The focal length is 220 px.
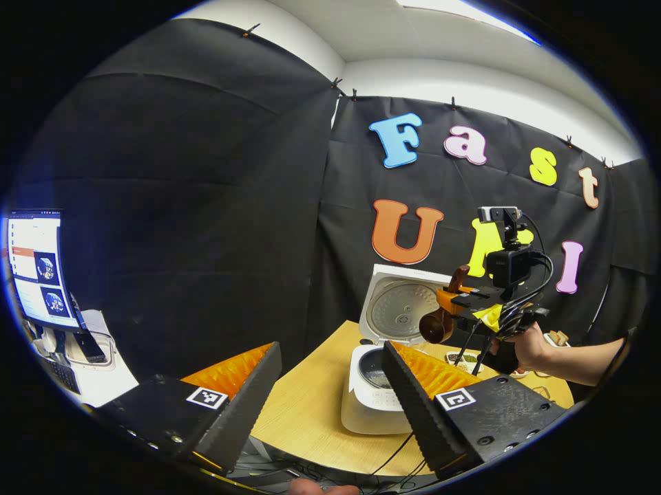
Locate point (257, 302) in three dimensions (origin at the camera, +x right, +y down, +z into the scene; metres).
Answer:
(-0.287, 0.240, 0.796)

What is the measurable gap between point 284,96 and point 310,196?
0.528 meters

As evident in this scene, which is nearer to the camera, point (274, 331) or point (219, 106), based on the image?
point (219, 106)

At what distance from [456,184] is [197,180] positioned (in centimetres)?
101.2

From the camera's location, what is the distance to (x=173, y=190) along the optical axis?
47.7 centimetres

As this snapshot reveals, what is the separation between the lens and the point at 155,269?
0.475 m

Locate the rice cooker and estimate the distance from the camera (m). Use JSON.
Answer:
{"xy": [375, 392], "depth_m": 0.309}

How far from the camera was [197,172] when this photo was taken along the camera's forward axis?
522 millimetres

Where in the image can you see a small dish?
[462,359]

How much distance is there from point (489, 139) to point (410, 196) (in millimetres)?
568

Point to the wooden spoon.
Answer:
(441, 319)

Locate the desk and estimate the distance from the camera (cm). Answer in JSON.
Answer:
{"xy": [314, 405], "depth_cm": 38.5}

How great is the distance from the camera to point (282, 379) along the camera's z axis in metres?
0.468

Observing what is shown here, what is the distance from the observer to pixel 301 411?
1.174 ft

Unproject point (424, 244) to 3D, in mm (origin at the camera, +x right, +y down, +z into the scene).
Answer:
(411, -16, 899)

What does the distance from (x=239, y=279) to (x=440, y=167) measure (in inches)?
39.38

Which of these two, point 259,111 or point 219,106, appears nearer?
point 219,106

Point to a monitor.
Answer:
(38, 269)

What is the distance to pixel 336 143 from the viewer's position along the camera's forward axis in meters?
0.992

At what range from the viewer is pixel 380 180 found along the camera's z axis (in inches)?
37.73

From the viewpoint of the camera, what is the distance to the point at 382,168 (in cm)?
95.2

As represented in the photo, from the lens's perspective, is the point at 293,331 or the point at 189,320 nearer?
the point at 189,320
